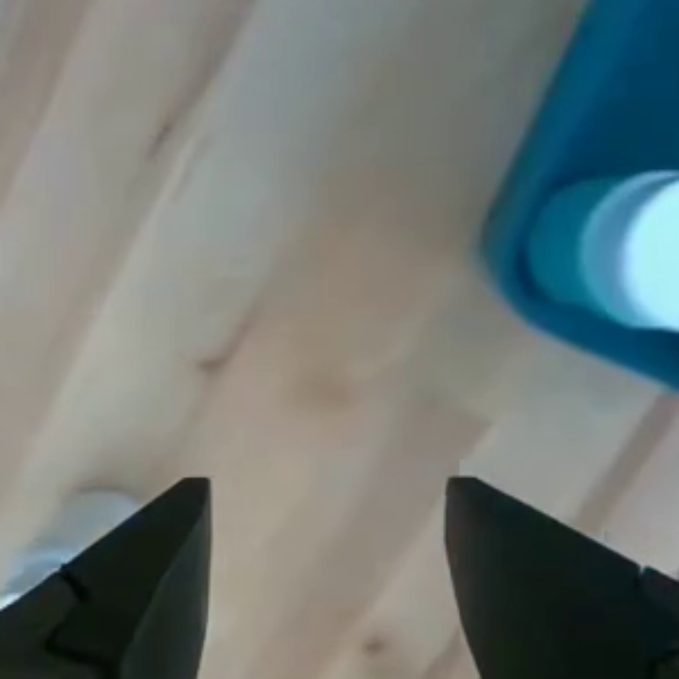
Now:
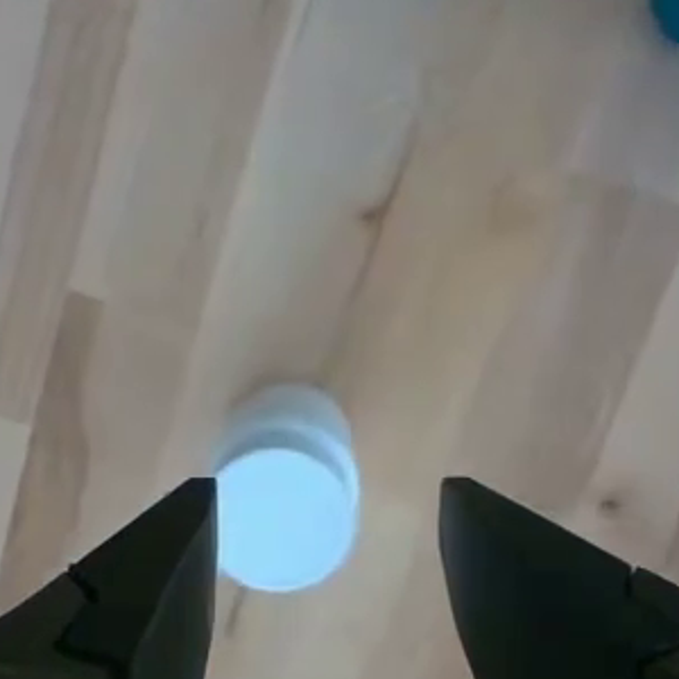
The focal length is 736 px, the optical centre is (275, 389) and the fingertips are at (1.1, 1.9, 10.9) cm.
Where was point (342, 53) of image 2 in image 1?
[208, 220]
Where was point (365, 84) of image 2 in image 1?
[223, 253]
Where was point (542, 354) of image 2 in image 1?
[339, 511]
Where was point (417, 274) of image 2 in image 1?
[242, 423]
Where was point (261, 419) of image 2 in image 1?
[90, 515]
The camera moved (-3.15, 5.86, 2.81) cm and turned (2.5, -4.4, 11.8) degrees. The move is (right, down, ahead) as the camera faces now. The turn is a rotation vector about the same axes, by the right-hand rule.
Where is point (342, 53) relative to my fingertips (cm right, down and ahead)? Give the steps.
In image 1: (208, 220)
Lens distortion: small
Without the rotation = (208, 220) rotated by (-2.5, 4.4, -11.8) degrees = (235, 265)
Parallax in y = 265 - 53 = 212 px
Pixels from centre = 265 - 389 = -124 px
Depth = (focal length * move down - pixels from centre * move ahead) / parallax = (736 * 5.86 - (-124) * 2.81) / 212 = (4312.96 - (-348.44)) / 212 = 4661.4 / 212 = 22.0 cm
Right of the camera = (x - centre x) * depth / focal length = (342 - 275) * 22.0 / 736 = 2.0 cm
Down from the camera = (y - centre y) * depth / focal length = (53 - 389) * 22.0 / 736 = -10.0 cm
From the fingertips = (right, down, depth) - fingertips = (2.0, -10.0, 22.0) - (1.1, 1.9, 10.9) = (0.9, -11.9, 11.1) cm
Between the fingers? no
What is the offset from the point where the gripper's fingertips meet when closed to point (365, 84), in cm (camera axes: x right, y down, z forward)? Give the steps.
In image 1: (223, 253)
Lens distortion: small
Without the rotation = (223, 253) rotated by (-2.5, 4.4, -11.8) degrees = (256, 294)
Parallax in y = 294 - 84 = 210 px
Pixels from centre = 294 - 389 = -95 px
Depth = (focal length * move down - pixels from centre * move ahead) / parallax = (736 * 5.86 - (-95) * 2.81) / 210 = (4312.96 - (-266.95)) / 210 = 4579.91 / 210 = 21.8 cm
Right of the camera = (x - centre x) * depth / focal length = (365 - 275) * 21.8 / 736 = 2.7 cm
Down from the camera = (y - centre y) * depth / focal length = (84 - 389) * 21.8 / 736 = -9.0 cm
From the fingertips = (right, down, depth) - fingertips = (2.7, -9.0, 21.8) - (1.1, 1.9, 10.9) = (1.6, -10.9, 10.9) cm
Between the fingers? no
